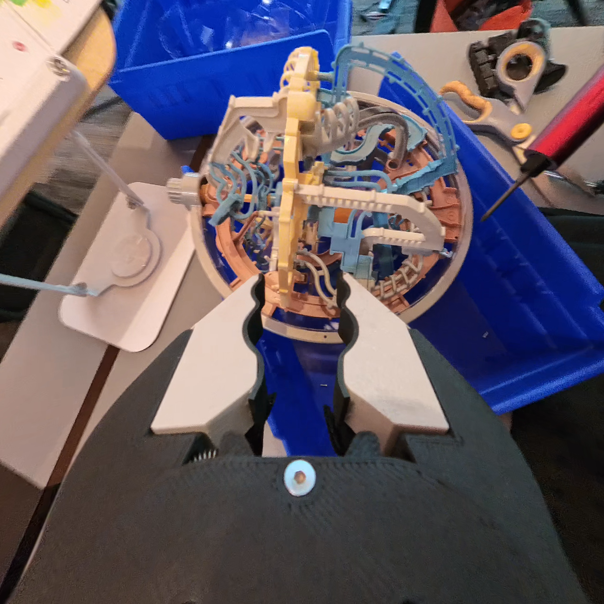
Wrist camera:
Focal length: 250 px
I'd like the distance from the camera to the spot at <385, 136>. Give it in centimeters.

The camera is 19.7 cm from the spot at <385, 136>.

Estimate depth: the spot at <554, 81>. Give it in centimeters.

Looks like 28.0 cm.

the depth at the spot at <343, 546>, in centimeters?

Somewhere near 4.1 cm.

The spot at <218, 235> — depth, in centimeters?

I'd say 18.4 cm.

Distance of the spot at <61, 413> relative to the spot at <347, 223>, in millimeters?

It comes to 405 mm.

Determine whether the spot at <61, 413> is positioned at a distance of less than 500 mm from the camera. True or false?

true

